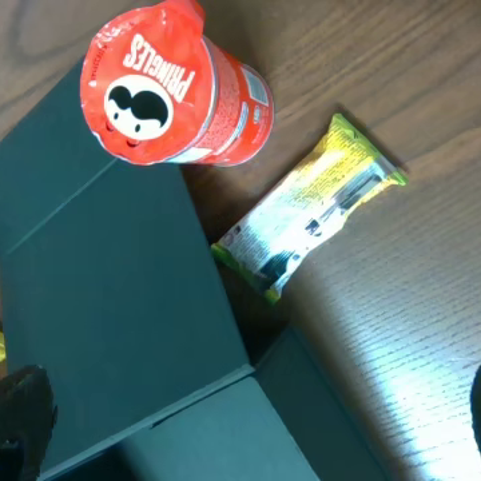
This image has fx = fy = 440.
Q: to get to the red can, which way does the gripper go and how far on each axis
Roughly is fine. Say it as you would aloud.
A: Four centimetres to the left, five centimetres up and thirteen centimetres forward.
Q: Ignoring left-right and up-down, how far ahead of the fingers along the tool axis is the lid? Roughly is fine. Say it as you would aloud.
A: Seventeen centimetres.
Q: What lateral offset separates the lid from the gripper's fingertips? Roughly is fine. Say it as you would aloud.
A: Ten centimetres to the left.
